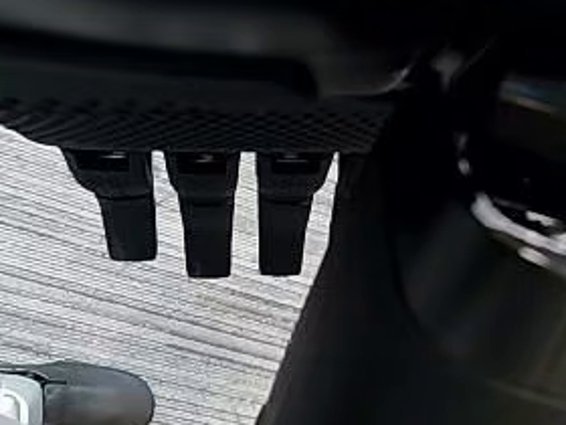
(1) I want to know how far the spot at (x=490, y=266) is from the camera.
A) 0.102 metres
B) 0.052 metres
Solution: B) 0.052 metres
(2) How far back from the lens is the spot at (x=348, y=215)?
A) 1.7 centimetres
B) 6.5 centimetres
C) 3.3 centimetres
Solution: B) 6.5 centimetres
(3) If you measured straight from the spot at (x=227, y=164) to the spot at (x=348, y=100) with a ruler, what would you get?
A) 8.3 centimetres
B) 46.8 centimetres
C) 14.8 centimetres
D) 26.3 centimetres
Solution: A) 8.3 centimetres
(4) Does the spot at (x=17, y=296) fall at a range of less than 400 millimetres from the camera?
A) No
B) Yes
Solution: A) No
